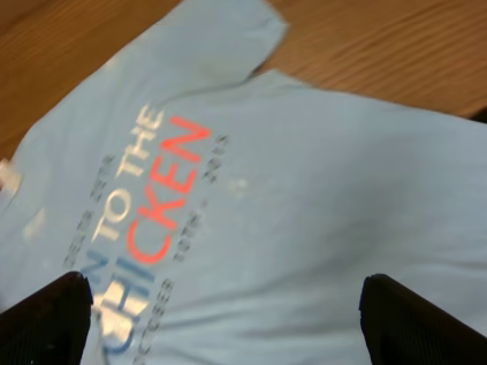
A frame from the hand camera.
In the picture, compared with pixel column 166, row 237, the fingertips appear lower.
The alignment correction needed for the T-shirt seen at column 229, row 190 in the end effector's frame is 4 mm right and 157 mm down.
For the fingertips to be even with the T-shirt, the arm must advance 327 mm.
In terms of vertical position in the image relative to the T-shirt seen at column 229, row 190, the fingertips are further down.
